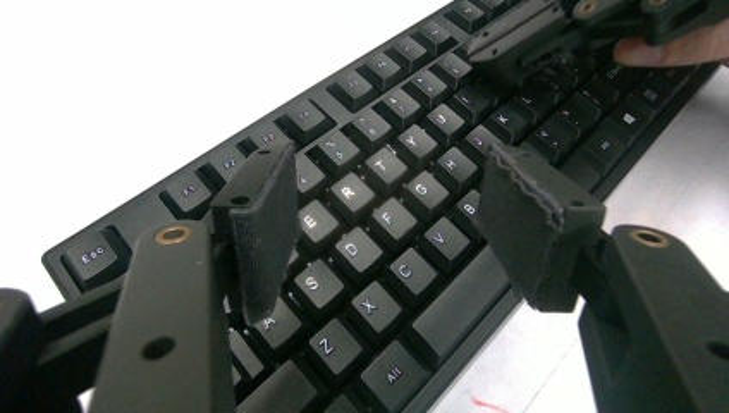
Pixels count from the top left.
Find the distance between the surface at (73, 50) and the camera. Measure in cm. 19.5 centimetres.
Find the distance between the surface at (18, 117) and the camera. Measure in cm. 17.2 centimetres.
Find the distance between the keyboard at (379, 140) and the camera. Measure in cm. 15.9 centimetres.
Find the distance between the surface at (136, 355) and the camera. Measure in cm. 5.1 centimetres.
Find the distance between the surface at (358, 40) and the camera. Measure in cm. 21.8 centimetres.
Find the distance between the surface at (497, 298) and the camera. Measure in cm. 13.7 centimetres.
